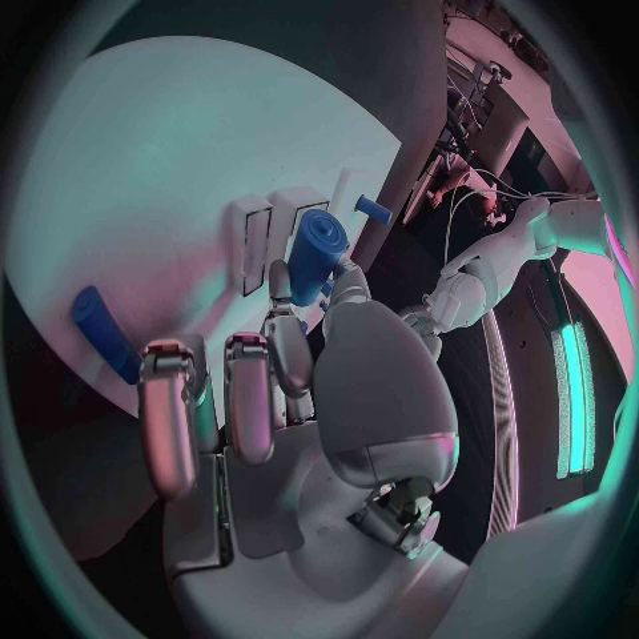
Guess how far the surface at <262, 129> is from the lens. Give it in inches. approximately 2.8 inches
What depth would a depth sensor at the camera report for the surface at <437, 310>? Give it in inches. approximately 10.8 inches
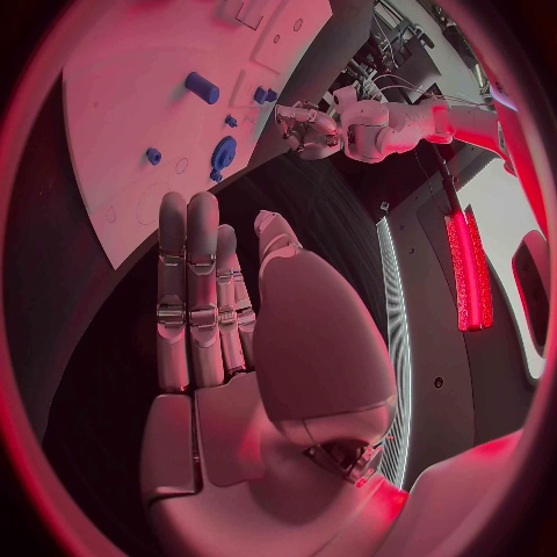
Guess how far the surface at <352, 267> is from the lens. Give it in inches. approximately 59.3 inches
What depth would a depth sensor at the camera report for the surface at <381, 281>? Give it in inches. approximately 83.0 inches
